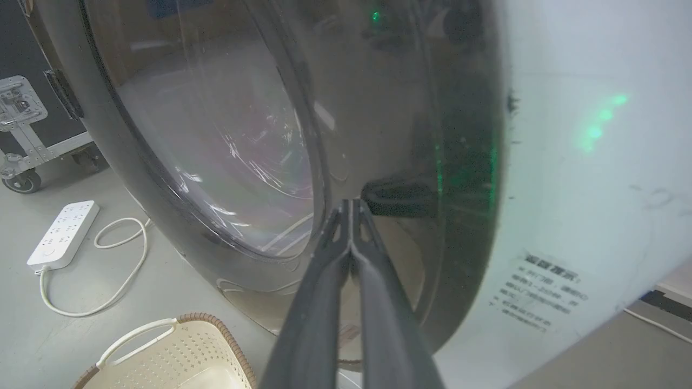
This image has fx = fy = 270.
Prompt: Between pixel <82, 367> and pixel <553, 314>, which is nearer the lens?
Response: Pixel <553, 314>.

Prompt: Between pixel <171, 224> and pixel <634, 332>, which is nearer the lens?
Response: Pixel <171, 224>.

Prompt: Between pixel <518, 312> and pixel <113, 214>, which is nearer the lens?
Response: Pixel <518, 312>.

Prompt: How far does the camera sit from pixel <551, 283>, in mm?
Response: 114 millimetres.

